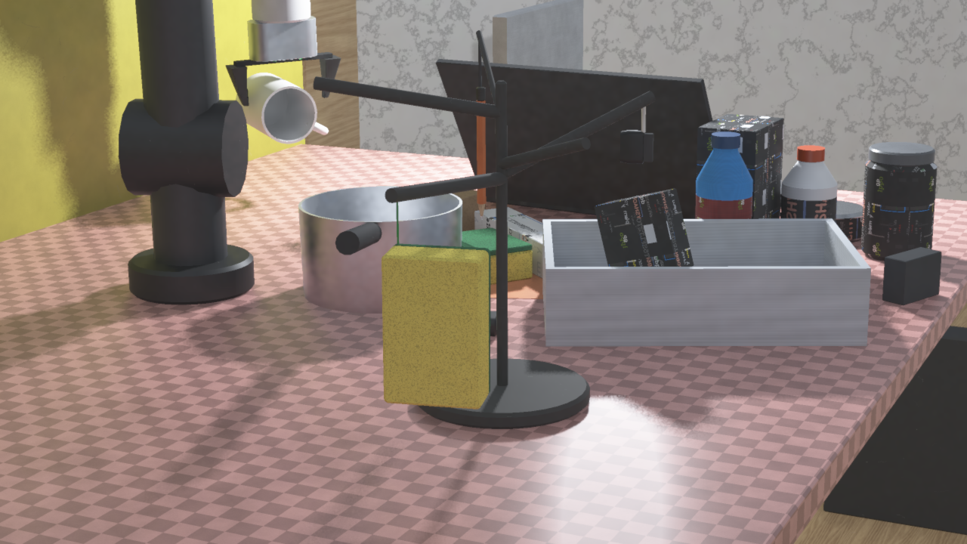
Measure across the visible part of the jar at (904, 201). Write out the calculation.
True size ≈ 7.6 cm
Endpoints: (863, 199), (933, 204)
Size in pixels = sqrt((933 - 863)^2 + (204 - 199)^2) = 70 px
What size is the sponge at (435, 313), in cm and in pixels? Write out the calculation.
True size ≈ 11.9 cm
Endpoints: (435, 245), (435, 406)
Size in pixels = 406 - 245 = 161 px
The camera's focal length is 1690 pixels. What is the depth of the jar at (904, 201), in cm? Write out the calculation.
Distance from the camera = focal length * true size / size in pixels = 1690 * 7.6 / 70 = 183.5 cm
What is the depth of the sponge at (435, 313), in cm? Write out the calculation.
Distance from the camera = focal length * true size / size in pixels = 1690 * 11.9 / 161 = 124.9 cm
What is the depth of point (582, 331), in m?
1.579
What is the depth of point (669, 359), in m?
1.544
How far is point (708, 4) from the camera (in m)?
4.710
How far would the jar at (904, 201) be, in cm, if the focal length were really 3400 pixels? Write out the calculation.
Distance from the camera = focal length * true size / size in pixels = 3400 * 7.6 / 70 = 369.1 cm
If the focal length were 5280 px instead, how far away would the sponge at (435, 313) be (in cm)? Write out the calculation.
Distance from the camera = focal length * true size / size in pixels = 5280 * 11.9 / 161 = 390.3 cm
